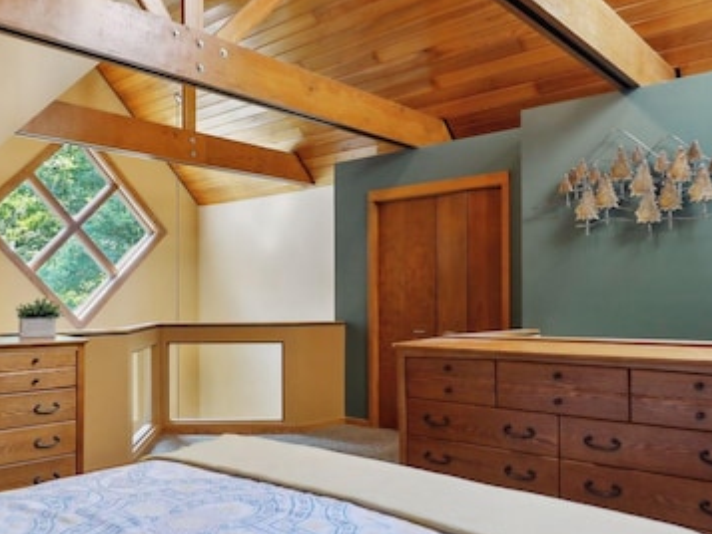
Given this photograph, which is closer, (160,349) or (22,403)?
(22,403)

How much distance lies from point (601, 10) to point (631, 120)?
71 centimetres

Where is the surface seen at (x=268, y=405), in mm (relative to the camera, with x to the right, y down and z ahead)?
(-934, 1463, 6522)

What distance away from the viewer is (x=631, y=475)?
2398mm

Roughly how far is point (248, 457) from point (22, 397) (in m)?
1.67

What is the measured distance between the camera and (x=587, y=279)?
3780mm

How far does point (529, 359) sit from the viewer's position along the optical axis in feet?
8.57

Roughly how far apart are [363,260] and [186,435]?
80.9 inches

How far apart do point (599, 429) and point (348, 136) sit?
150 inches

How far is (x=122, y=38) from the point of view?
9.55 ft

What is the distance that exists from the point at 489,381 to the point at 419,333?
7.81ft

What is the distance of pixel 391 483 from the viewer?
155 centimetres

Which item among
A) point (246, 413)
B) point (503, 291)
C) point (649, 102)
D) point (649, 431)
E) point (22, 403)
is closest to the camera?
point (649, 431)

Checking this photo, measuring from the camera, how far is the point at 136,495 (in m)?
1.44

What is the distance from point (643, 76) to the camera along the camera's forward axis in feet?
12.0

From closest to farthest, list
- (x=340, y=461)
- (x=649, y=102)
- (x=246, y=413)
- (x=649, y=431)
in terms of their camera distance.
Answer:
(x=340, y=461)
(x=649, y=431)
(x=649, y=102)
(x=246, y=413)

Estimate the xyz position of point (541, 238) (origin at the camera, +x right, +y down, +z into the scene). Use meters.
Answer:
(1.09, -0.16, 3.95)

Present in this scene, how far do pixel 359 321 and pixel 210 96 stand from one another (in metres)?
2.51

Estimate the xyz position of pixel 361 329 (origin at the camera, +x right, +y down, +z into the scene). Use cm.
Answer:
(3, 54, 538)

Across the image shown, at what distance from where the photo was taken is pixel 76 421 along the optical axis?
10.0 feet

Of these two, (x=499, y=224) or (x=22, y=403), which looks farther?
(x=499, y=224)

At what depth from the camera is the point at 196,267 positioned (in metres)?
7.39

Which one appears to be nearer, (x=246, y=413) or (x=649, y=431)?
(x=649, y=431)
